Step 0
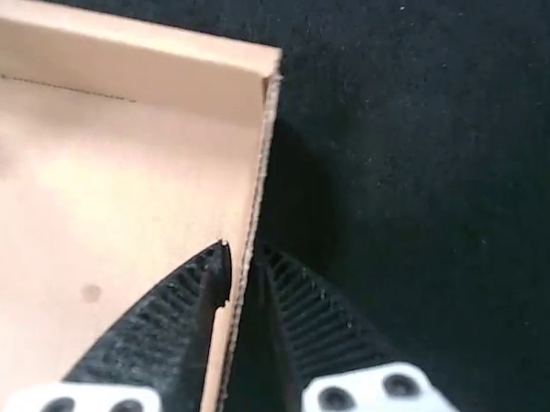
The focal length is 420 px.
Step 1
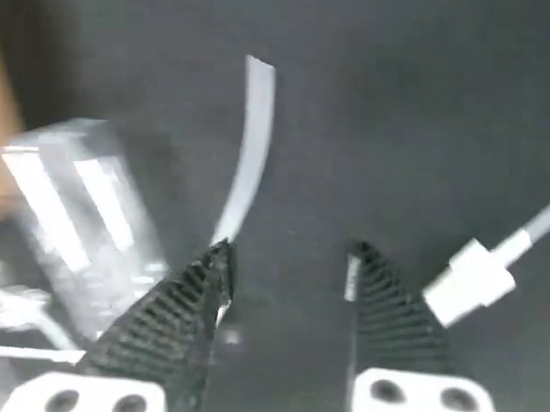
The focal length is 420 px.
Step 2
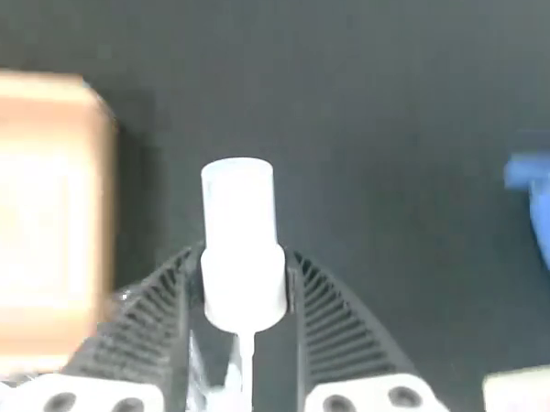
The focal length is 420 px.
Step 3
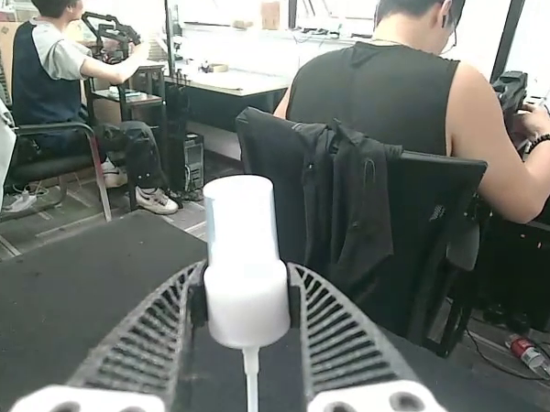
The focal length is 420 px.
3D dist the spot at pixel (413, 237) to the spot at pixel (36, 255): 61.7 cm
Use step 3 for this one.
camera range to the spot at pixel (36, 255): 63.5 cm
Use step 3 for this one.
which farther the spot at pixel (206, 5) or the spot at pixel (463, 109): the spot at pixel (206, 5)
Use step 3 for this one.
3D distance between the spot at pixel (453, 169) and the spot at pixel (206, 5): 262.5 cm
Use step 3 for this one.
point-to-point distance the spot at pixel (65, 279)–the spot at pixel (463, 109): 68.5 cm
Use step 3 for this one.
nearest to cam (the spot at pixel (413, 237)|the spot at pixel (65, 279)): the spot at pixel (65, 279)
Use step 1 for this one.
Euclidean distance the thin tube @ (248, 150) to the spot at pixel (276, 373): 12.7 cm
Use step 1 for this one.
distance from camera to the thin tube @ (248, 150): 18.8 cm
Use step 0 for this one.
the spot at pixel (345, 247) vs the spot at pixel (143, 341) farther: the spot at pixel (345, 247)
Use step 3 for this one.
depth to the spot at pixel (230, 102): 235.3 cm
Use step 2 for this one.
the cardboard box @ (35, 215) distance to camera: 27.7 cm
